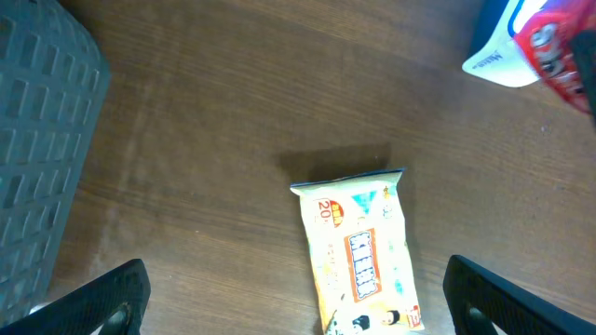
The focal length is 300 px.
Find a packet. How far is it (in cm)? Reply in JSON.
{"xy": [350, 208], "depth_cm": 34.7}
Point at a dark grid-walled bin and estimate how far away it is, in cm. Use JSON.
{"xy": [54, 71], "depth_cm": 24.0}
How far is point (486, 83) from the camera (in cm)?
39.8
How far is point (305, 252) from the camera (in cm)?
38.4
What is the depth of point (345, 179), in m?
0.356
